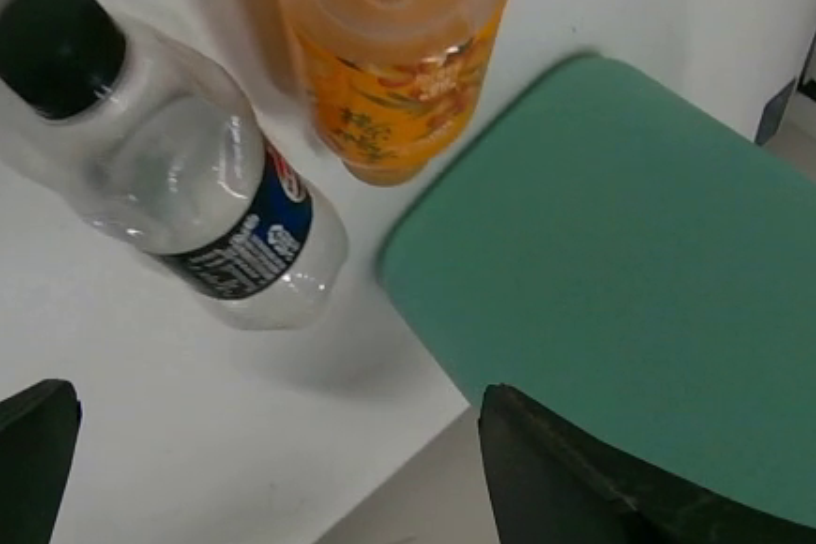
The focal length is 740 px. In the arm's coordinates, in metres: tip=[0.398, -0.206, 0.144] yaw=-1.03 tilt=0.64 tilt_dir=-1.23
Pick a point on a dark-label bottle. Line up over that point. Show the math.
Dark-label bottle: at (166, 158)
Where the gripper would land: (84, 155)
Gap right in the picture ≈ 0.019 m
Gap up in the picture ≈ -0.008 m
Picture right, in the arm's axes = (cos(yaw), sin(yaw)) = (cos(-1.03), sin(-1.03)) = (0.515, -0.857)
Picture up, in the arm's axes = (-sin(yaw), cos(yaw)) = (0.857, 0.515)
Move = gap right × picture right + gap up × picture up = 0.019 × (0.515, -0.857) + (-0.008) × (0.857, 0.515) = (0.003, -0.020) m
Goal = tip + move = (0.398, -0.206) + (0.003, -0.020) = (0.401, -0.226) m
Length of the move = √(0.003² + (-0.020)²) = 0.02022 m
Lined up to begin with (within 0.02 m)? 0.02022 ≥ 0.02, so no
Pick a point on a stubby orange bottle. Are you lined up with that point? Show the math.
Stubby orange bottle: at (394, 17)
Where the gripper would land: (84, 155)
Gap right in the picture ≈ 0.087 m
Gap up in the picture ≈ 0.012 m
Picture right, in the arm's axes = (cos(yaw), sin(yaw)) = (cos(-1.03), sin(-1.03)) = (0.515, -0.857)
Picture up, in the arm's axes = (-sin(yaw), cos(yaw)) = (0.857, 0.515)
Move = gap right × picture right + gap up × picture up = 0.087 × (0.515, -0.857) + 0.012 × (0.857, 0.515) = (0.055, -0.068) m
Goal = tip + move = (0.398, -0.206) + (0.055, -0.068) = (0.453, -0.274) m
Length of the move = √(0.055² + (-0.068)²) = 0.087 m
Lined up (within 0.02 m)? 0.087 ≥ 0.02, so no
